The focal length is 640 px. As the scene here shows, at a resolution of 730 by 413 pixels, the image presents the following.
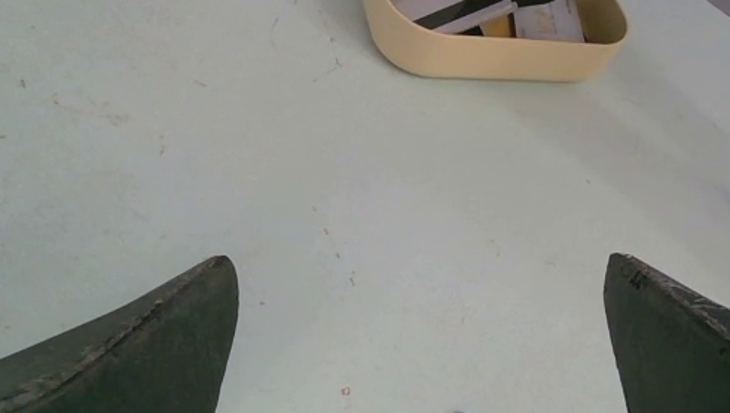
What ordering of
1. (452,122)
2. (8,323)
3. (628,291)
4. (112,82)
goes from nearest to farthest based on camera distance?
(628,291), (8,323), (112,82), (452,122)

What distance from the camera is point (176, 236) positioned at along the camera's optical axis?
0.33 metres

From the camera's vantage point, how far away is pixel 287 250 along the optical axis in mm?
334

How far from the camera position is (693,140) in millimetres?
459

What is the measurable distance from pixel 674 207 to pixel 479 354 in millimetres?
191

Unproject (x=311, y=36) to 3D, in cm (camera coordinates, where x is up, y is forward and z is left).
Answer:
(11.3, 42.5, 3.4)

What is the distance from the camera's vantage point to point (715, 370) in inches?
3.47

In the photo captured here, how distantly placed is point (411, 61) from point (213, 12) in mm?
130

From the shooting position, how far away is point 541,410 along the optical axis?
0.32 metres

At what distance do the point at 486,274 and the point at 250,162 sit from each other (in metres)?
0.14

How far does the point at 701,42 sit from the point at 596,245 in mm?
278

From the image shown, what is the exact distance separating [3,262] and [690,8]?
0.57m

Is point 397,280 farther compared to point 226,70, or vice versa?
point 226,70

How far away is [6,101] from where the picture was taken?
346 mm

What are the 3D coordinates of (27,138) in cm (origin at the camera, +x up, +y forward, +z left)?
(3.4, 33.7, 16.9)

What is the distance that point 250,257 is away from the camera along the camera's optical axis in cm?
32.8

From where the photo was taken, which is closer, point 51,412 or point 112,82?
point 51,412

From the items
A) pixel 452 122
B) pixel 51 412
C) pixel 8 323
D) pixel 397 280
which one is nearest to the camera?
pixel 51 412

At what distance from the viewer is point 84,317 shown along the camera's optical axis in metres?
0.29

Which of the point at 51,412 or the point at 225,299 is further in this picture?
the point at 225,299

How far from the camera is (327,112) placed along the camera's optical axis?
392 mm

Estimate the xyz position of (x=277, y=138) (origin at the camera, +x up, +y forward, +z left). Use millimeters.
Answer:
(39, 372, 49)

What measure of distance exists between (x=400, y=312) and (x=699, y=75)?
0.36 metres
